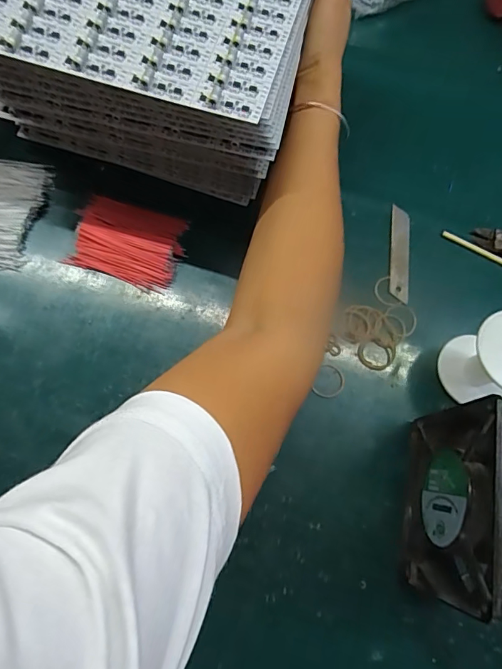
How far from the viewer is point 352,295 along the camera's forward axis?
0.412 m

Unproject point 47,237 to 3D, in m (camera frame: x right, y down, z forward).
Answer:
(-0.189, -0.092, 0.406)

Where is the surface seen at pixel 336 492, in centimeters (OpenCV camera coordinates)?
(6.5, 12.1, 35.7)

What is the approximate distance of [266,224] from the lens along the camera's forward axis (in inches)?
12.83

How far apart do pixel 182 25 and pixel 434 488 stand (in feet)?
1.084

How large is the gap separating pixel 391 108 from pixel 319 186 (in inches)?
8.16

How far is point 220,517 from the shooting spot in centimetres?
19.0

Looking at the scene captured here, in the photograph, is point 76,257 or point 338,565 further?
point 76,257

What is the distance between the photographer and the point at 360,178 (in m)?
0.447

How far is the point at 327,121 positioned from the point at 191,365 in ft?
0.760

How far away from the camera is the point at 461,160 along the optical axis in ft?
1.504

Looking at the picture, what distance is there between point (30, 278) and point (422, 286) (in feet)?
1.168

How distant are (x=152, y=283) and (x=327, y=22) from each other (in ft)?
0.864

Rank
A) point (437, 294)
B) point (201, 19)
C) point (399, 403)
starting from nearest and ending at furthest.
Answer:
point (201, 19) < point (399, 403) < point (437, 294)

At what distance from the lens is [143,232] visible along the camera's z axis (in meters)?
0.401

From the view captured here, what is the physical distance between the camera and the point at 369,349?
39.4 centimetres

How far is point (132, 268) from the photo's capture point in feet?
1.302

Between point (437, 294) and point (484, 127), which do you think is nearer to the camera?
point (437, 294)

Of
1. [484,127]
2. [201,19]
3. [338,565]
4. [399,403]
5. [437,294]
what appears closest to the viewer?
[201,19]

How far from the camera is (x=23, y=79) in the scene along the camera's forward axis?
0.325 metres

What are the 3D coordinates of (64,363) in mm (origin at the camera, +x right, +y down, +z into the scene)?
(-158, 22, 377)

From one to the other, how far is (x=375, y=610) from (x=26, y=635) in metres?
0.283

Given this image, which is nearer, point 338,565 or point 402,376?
point 338,565
